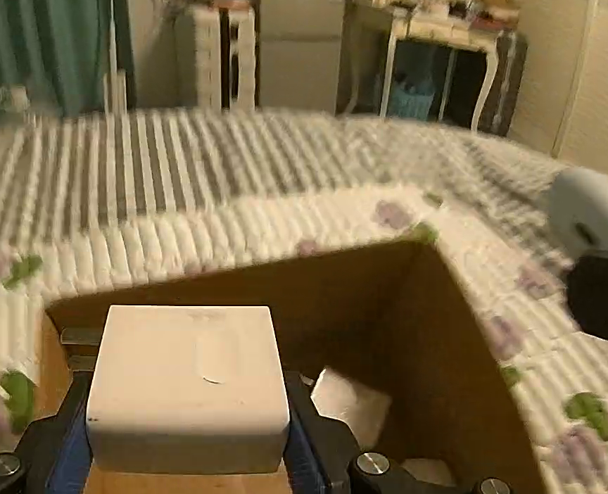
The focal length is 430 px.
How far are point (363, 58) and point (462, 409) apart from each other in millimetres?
2177

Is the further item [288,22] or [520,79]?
[520,79]

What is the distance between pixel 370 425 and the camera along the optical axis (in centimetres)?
26.2

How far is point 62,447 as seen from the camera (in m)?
0.067

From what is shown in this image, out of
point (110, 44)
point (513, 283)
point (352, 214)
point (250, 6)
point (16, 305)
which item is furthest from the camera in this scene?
point (110, 44)

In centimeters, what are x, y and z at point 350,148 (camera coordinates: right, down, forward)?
(5.9, -11.8, 51.7)

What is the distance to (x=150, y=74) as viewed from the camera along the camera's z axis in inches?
77.58

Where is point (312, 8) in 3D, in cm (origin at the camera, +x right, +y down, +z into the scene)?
(9.6, -104.8, 172.7)

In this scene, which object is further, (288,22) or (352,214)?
(288,22)

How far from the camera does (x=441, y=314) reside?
0.251m

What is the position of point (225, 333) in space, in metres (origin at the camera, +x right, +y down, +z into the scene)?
(-0.022, 0.024, 0.118)

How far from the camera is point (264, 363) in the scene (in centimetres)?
11.0

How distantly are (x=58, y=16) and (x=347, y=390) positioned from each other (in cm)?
216.6

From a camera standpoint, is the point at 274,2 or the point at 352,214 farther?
the point at 274,2

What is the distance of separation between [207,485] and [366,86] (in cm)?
226.9

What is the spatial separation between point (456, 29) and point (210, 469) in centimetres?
232.5

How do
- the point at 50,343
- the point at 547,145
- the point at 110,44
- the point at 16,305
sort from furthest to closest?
1. the point at 547,145
2. the point at 110,44
3. the point at 16,305
4. the point at 50,343

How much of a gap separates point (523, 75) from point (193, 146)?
2.467m

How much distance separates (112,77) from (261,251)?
6.149 ft

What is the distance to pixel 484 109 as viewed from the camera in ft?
7.623

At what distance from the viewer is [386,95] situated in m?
2.044

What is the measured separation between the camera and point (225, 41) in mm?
1635

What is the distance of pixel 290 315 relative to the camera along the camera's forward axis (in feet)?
0.861
